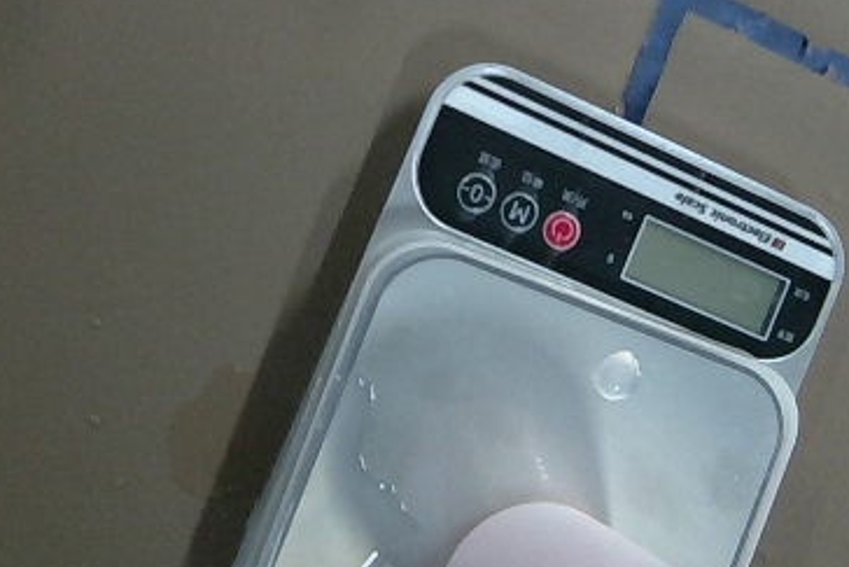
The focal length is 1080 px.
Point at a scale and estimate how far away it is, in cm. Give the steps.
Position in the image: (682, 264)
Edges: (317, 368), (753, 553)
Size in the image = √((753 − 317)² + (553 − 368)²) = 474 px
Real size ≈ 17.2 cm
Depth = focal length × real size ÷ size in the image = 1080 × 17.2 ÷ 474 = 39.2 cm
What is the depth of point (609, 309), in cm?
37.0
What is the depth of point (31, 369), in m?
0.342
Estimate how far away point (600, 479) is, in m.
0.372
